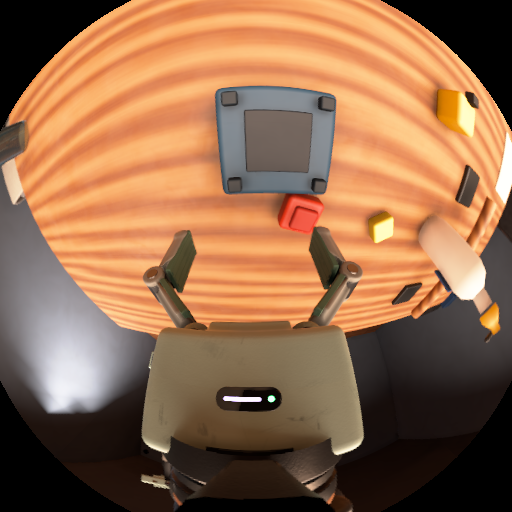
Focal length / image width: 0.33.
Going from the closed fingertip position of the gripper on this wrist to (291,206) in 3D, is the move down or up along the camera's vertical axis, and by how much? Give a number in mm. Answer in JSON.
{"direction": "up", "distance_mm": 39}

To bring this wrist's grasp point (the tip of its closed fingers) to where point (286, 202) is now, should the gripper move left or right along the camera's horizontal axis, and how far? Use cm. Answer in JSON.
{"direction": "right", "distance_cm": 3.6}

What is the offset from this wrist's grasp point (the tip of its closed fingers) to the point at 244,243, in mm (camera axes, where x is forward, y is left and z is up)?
(102, 13, 4)

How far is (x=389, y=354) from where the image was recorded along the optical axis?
7.361 feet

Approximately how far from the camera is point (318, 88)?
4.08 inches

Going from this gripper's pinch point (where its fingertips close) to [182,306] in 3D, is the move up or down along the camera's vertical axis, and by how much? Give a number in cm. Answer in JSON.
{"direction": "down", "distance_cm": 3.8}

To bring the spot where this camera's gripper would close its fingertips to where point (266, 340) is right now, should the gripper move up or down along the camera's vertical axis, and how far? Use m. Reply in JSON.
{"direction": "down", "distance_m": 0.041}

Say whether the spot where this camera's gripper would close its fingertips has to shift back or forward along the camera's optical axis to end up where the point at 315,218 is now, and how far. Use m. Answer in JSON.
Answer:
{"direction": "forward", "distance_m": 0.036}

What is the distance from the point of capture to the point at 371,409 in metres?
1.674

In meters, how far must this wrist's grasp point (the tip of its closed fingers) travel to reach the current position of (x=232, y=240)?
0.103

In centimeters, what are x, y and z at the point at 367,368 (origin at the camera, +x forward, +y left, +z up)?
(231.6, -215.8, -217.8)

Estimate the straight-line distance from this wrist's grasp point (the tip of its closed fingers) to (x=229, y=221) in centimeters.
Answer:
8.9

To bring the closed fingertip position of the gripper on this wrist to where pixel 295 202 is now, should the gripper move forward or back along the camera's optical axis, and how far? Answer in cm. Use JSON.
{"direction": "forward", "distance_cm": 3.4}

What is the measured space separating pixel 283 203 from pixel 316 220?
1.64 inches

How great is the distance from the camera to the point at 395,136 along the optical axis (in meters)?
0.124

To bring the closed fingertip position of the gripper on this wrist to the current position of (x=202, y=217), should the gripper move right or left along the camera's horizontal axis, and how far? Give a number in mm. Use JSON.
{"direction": "left", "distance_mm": 65}

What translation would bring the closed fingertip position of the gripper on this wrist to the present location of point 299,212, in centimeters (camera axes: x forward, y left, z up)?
(3.2, -4.8, 3.1)

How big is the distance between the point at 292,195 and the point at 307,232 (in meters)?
0.045

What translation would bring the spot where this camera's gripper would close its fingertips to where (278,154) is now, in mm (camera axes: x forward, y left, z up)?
(-14, -22, 69)

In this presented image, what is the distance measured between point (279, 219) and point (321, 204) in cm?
5.1
